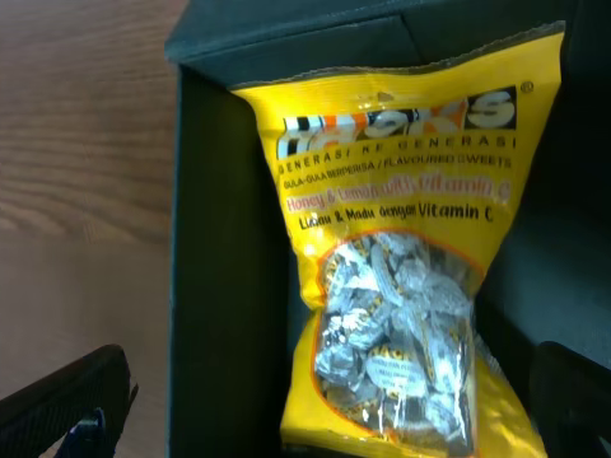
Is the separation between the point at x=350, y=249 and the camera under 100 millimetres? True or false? false
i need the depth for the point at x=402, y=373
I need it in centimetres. 14.0
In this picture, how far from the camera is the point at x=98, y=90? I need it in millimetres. 282
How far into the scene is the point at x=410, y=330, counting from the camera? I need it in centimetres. 14.0
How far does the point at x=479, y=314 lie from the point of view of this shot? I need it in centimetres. 16.3
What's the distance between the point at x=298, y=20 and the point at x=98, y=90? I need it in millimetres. 216
